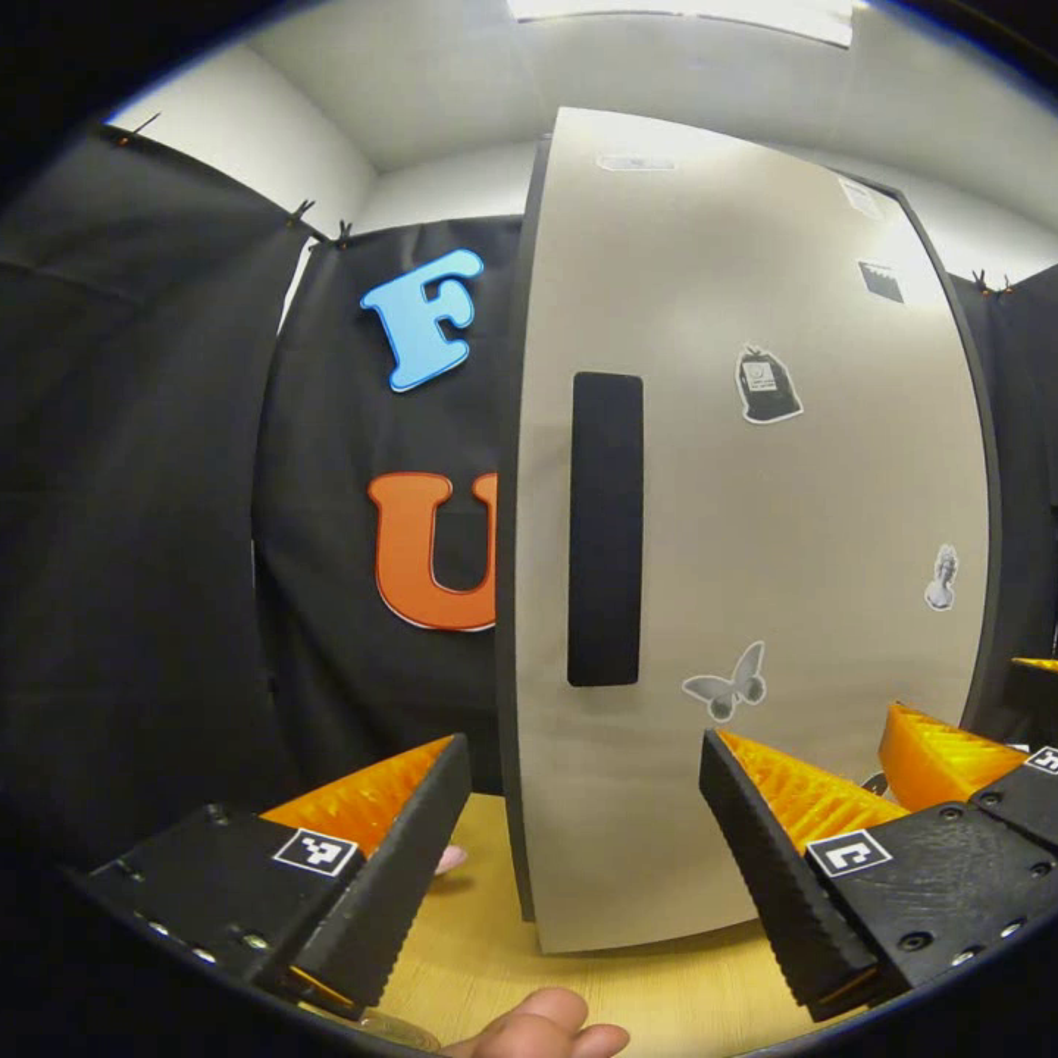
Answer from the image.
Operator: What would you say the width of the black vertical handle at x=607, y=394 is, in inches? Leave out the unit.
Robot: 1.6
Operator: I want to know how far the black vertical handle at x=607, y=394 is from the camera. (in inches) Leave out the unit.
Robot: 10.3
